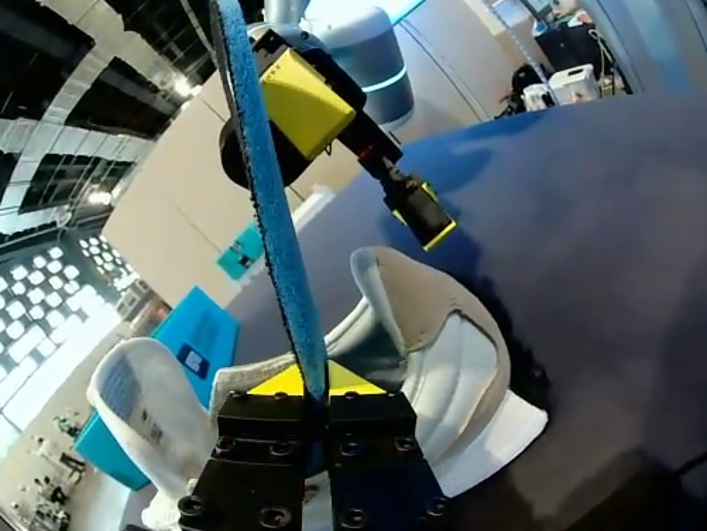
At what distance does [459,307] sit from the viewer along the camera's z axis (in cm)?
10.9

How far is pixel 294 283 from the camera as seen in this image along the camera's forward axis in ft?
0.26

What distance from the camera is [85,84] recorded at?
2525mm

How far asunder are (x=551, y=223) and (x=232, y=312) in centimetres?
80.1

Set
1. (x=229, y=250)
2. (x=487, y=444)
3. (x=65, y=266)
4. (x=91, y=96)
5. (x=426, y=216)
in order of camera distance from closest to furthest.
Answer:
1. (x=487, y=444)
2. (x=426, y=216)
3. (x=229, y=250)
4. (x=91, y=96)
5. (x=65, y=266)

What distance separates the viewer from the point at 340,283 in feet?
1.42

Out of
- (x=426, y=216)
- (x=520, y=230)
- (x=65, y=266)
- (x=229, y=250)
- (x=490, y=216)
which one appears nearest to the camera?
(x=426, y=216)

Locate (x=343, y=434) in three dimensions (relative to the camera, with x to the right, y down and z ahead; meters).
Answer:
(-0.002, 0.047, 0.073)

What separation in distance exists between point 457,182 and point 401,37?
2170 mm

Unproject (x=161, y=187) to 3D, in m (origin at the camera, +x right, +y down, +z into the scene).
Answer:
(-1.498, -0.609, 1.938)

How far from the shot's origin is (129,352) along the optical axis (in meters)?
0.11

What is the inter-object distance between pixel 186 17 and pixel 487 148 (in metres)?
5.94

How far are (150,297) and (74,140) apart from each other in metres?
3.42

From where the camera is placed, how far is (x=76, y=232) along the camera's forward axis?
186.06 inches

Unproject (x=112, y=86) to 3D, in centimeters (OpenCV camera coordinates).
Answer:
(-416.8, -314.7, 323.6)

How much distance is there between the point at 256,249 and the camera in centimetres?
159.2

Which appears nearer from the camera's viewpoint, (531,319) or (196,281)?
(531,319)

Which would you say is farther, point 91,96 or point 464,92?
point 91,96

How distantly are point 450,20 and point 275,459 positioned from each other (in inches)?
111.62

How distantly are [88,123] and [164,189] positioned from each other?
13.483 feet

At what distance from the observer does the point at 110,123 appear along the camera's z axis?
3.98m

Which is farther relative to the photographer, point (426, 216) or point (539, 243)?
point (539, 243)

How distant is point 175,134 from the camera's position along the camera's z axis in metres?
1.80
